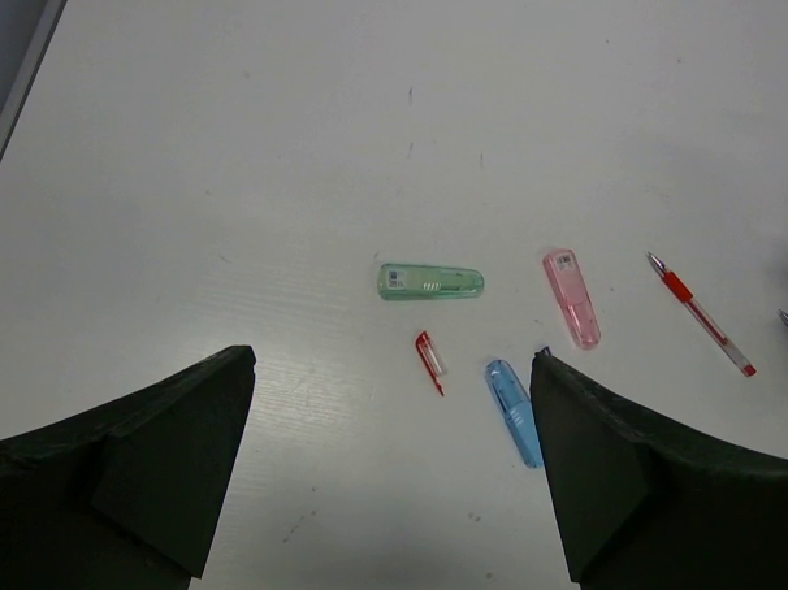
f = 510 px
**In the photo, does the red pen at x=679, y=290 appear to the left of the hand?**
no

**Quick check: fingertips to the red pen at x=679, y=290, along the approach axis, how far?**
21.2 cm

